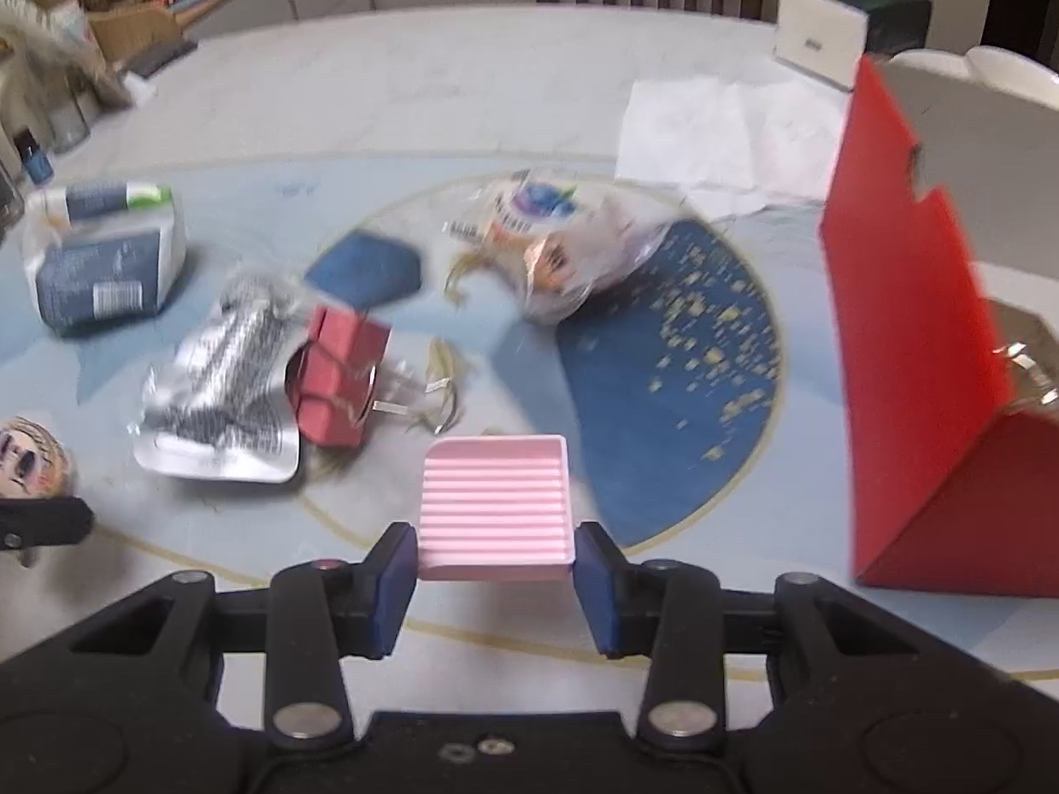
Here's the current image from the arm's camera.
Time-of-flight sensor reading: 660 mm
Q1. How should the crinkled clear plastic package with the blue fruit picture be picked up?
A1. Pinch it gently around its bulkier middle, since the loose plastic can slip or crumple.

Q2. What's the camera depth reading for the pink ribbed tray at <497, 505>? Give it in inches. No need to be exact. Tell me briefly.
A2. Looks like 6 in.

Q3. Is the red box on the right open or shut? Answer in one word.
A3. Open

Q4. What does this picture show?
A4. A black gripper holds a small pink ribbed object above a blue and white tabletop scattered with plastic packaging, a red box and other small items.

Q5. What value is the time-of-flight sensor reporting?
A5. 660 mm

